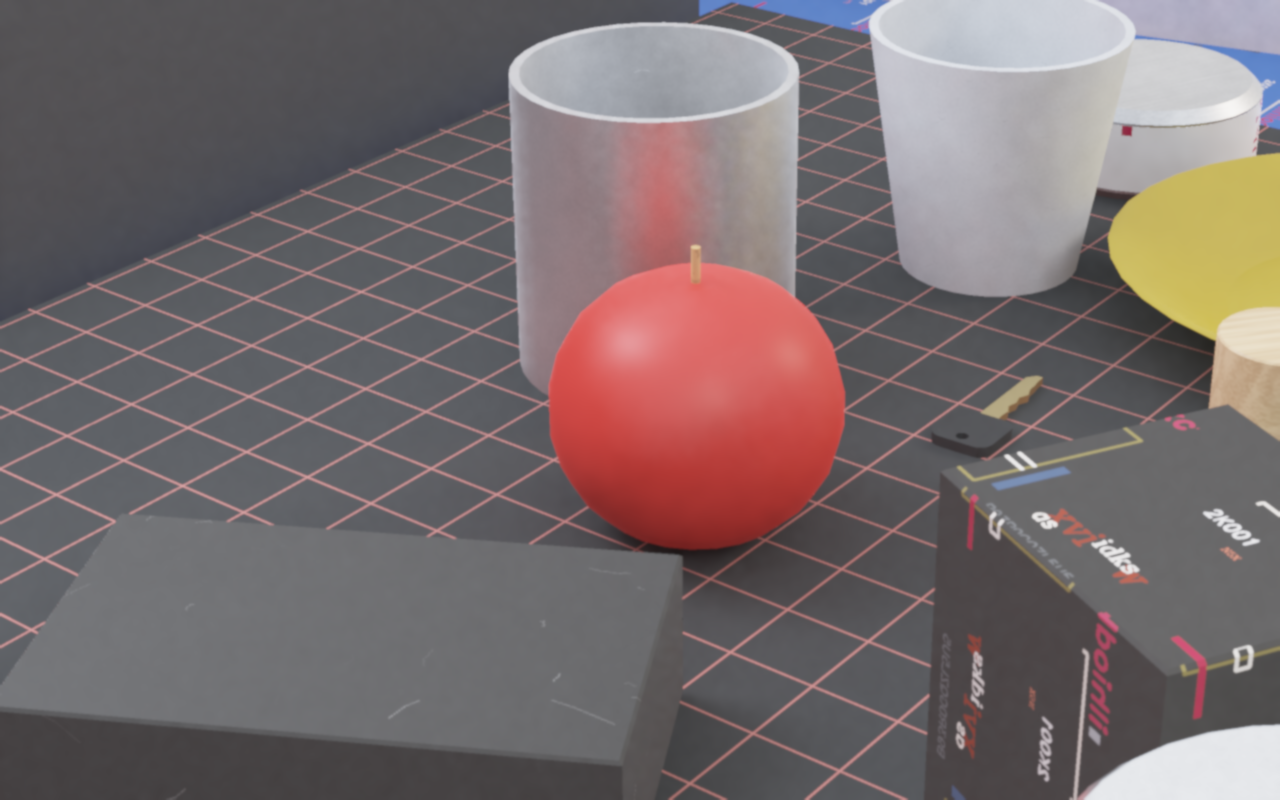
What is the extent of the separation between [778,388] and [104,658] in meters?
0.188

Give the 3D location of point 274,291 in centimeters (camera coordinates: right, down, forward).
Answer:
(-12.4, -3.7, 83.0)

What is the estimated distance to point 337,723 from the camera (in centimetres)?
53.4

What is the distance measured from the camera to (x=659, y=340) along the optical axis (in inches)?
25.09

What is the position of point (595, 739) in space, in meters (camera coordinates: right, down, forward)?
(-0.010, 0.073, 0.527)

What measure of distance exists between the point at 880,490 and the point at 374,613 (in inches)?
7.37

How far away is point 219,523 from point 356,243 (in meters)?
0.268

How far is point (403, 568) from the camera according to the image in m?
0.591

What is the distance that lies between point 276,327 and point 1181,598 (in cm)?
43.9

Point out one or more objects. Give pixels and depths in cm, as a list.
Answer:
- cup [996, 134]: 78.2 cm

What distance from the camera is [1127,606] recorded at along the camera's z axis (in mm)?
424

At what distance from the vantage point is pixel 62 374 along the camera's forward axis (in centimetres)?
77.6

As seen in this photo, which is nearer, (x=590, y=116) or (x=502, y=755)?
(x=502, y=755)

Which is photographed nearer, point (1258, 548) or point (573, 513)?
point (1258, 548)

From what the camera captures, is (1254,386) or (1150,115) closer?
(1254,386)

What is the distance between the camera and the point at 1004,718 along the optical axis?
0.464 m

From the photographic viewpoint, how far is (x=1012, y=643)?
17.91 inches

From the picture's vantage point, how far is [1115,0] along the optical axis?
10.442 feet
